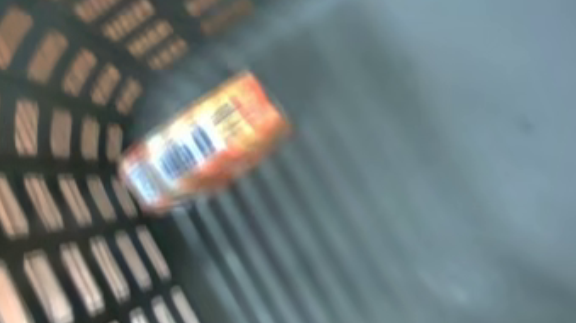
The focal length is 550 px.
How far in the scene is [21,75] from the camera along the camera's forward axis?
0.201 metres

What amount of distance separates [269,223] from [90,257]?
10.0 cm

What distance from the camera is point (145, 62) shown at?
0.265m

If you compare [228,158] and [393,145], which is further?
[393,145]

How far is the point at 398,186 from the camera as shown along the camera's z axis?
28.1 cm

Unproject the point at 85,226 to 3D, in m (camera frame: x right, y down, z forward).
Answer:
(-0.085, 0.027, 0.223)

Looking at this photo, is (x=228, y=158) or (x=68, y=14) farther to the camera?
(x=228, y=158)

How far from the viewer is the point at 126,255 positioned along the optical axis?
24.1cm

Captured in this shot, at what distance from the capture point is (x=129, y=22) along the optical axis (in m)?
0.234

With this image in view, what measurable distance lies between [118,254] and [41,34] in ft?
0.319

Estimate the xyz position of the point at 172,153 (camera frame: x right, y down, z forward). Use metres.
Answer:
(-0.051, -0.003, 0.240)

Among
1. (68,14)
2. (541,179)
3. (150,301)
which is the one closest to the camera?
(68,14)

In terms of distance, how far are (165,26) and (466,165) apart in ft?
0.511

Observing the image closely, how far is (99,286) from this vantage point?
0.210 meters

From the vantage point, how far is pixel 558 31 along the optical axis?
28.1 centimetres

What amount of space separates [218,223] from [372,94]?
101 millimetres

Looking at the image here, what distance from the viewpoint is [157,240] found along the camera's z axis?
277mm

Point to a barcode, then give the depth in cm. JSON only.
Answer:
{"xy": [204, 143], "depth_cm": 23.9}
